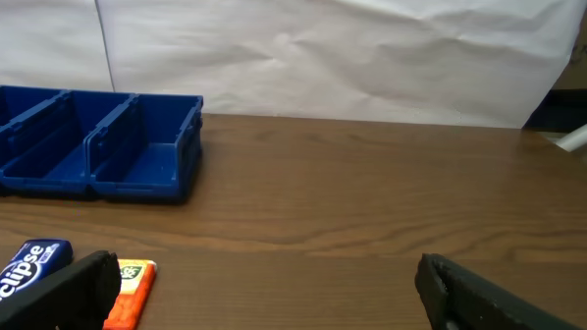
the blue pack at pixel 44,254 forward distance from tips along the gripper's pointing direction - 0.123 m
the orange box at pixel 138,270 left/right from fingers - 0.116 m left
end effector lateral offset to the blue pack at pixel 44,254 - 0.196 m left
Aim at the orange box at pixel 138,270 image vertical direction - down
